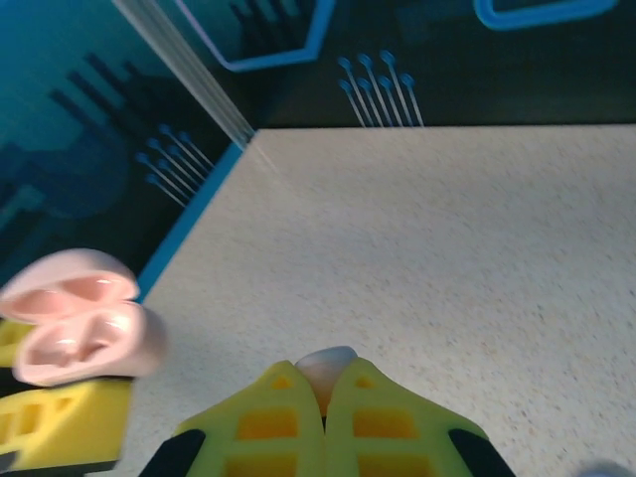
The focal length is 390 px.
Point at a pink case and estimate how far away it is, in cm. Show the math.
Location: (91, 333)
Opposite edges: (75, 250), (88, 376)
Size in pixels = sqrt((88 - 75)^2 + (376 - 250)^2) = 127 px
True size ≈ 4.3 cm
Distance from the camera = focal length * true size / size in pixels = 390 * 4.3 / 127 = 13.2 cm
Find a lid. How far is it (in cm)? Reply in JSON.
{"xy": [76, 280], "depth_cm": 12.7}
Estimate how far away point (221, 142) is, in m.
0.86
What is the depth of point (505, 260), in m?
0.43
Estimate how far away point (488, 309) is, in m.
0.41
